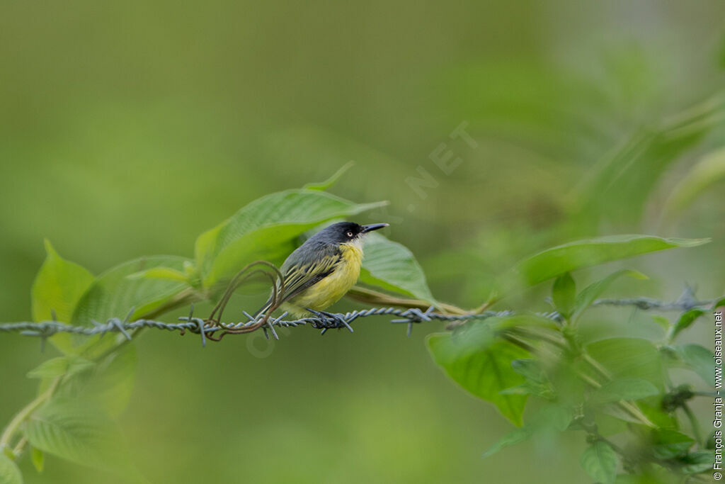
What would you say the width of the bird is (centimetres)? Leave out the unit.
3.8
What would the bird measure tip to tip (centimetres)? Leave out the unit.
9.3
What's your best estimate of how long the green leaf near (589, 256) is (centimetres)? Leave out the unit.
10.9
